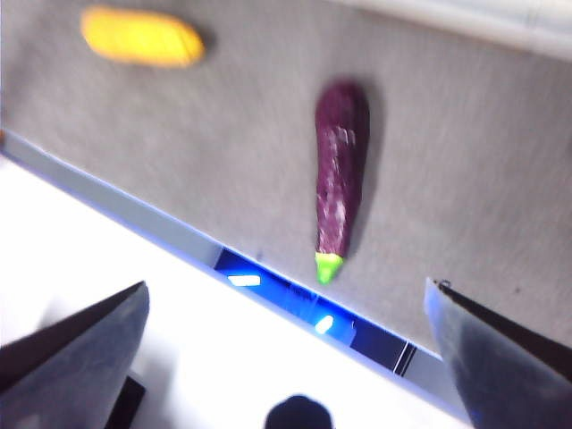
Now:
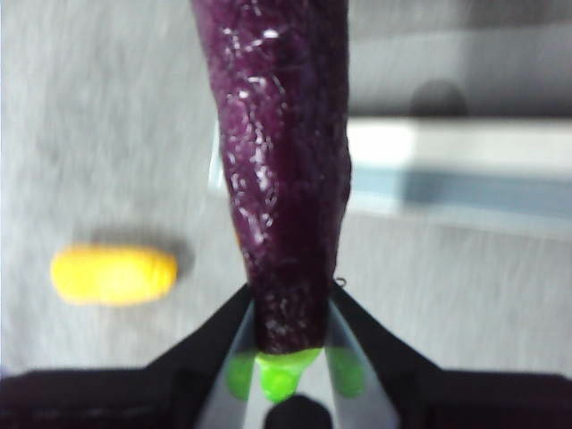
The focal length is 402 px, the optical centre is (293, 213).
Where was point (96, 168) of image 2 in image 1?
out of view
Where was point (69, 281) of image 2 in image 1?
[99, 23]
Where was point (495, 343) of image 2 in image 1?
[428, 124]
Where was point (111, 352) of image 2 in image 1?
[106, 111]
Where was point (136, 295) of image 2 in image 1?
[161, 47]
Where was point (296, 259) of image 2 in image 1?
moved
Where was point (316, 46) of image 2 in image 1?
moved
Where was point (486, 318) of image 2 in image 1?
[428, 107]
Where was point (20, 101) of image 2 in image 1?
out of view
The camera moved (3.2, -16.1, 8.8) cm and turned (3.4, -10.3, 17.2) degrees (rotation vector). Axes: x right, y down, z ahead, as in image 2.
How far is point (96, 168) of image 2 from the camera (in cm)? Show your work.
Match in image 1: out of view, so can't triangulate
Estimated depth ≈ 38.1 cm
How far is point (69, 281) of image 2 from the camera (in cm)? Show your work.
Match in image 1: (99, 23)
Lens distortion: small
Without the rotation = (99, 23) rotated by (-3.4, 10.3, -17.2) degrees = (145, 113)
Disparity in y = 113 − 281 = -168 px
Pixels from centre = 113 − 213 = -100 px
Depth = (focal length × move down − pixels from centre × move ahead) ÷ disparity = (402 × (-16.1) − (-100) × 8.8) ÷ (-168) = (-6472.2 − (-880)) ÷ (-168) = -5592.2 ÷ (-168) = 33.3 cm
